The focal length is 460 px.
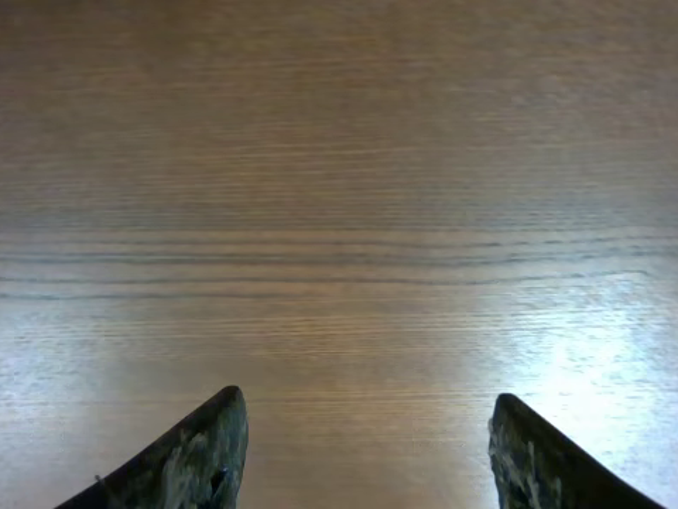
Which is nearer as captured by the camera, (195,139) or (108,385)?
(195,139)

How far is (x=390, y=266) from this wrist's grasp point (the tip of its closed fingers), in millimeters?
138

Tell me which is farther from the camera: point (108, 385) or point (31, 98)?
point (108, 385)

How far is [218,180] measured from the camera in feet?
0.717

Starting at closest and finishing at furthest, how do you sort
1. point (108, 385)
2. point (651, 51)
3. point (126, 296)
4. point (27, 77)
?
1. point (651, 51)
2. point (27, 77)
3. point (126, 296)
4. point (108, 385)

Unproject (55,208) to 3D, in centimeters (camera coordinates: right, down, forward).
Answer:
(-13.7, -2.2, 23.1)

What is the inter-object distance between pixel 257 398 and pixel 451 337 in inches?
4.55

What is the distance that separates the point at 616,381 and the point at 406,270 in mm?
137

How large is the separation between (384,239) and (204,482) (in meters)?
0.163

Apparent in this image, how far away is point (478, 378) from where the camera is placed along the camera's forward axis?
25.0cm

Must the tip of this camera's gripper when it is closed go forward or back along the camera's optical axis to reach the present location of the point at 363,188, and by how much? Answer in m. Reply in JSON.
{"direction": "forward", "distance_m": 0.120}

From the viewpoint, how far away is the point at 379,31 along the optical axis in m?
0.188

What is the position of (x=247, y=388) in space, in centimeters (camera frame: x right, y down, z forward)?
(-5.1, 7.6, 26.5)

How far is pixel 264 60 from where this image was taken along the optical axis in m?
0.196

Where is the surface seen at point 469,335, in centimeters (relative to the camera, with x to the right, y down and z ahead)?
(7.0, 4.3, 24.0)

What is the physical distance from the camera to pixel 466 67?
0.190 m

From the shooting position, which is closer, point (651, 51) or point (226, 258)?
point (651, 51)

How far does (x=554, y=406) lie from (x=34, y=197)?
294mm

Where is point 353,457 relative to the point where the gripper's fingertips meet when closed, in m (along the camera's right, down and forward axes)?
(0.003, 0.089, 0.185)

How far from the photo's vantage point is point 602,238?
214 millimetres

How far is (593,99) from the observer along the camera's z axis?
7.48 inches

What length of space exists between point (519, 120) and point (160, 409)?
9.83 inches

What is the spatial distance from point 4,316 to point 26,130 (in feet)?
0.344

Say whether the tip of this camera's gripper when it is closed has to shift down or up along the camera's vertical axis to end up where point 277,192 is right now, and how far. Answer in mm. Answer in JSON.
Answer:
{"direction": "up", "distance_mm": 63}

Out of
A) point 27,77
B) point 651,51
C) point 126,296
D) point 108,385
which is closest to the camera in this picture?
point 651,51

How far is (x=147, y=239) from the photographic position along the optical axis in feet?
0.766

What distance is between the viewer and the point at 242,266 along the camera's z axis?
0.771 feet
